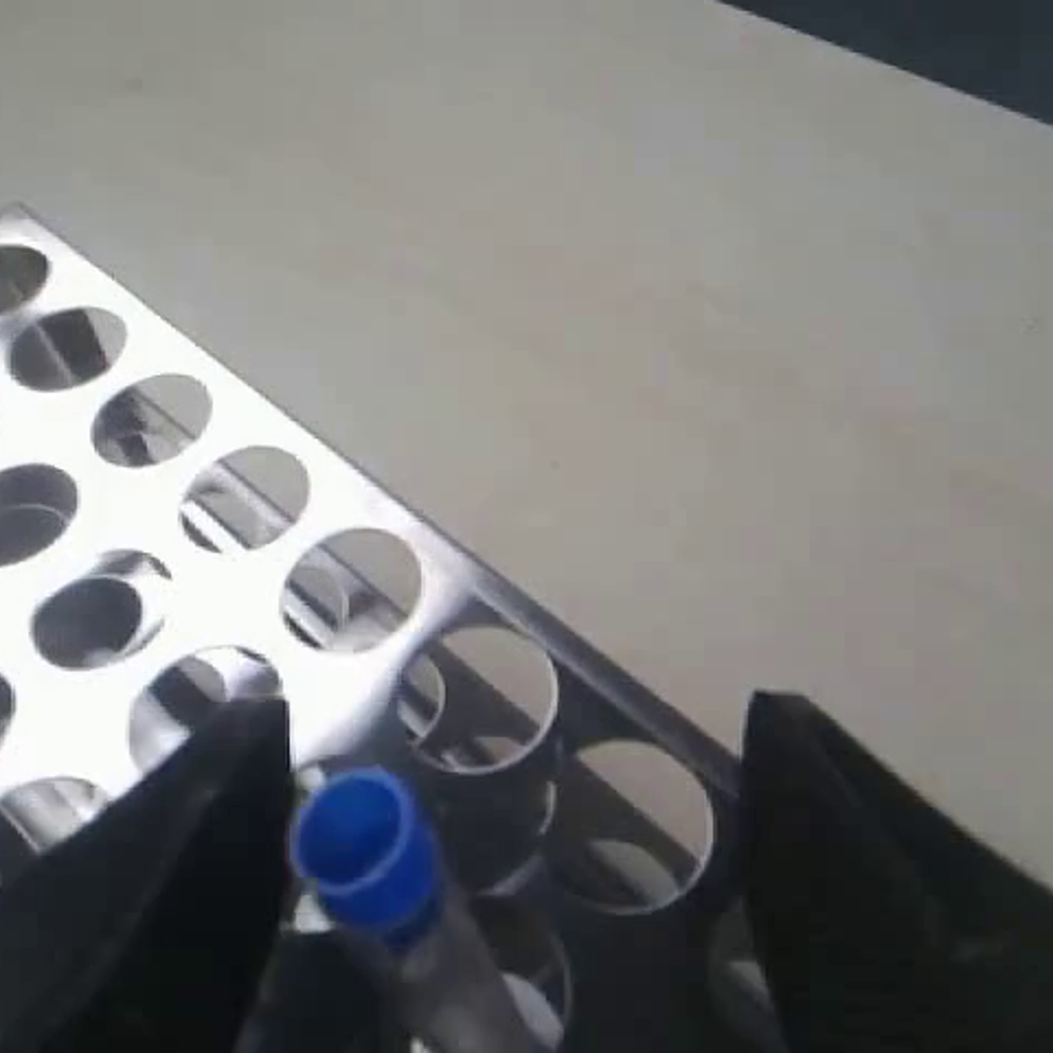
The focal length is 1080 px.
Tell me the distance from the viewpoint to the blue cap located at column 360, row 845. 10.1 cm
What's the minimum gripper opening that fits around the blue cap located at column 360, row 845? 1.1 cm
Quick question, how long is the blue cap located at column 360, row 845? 1.6 cm
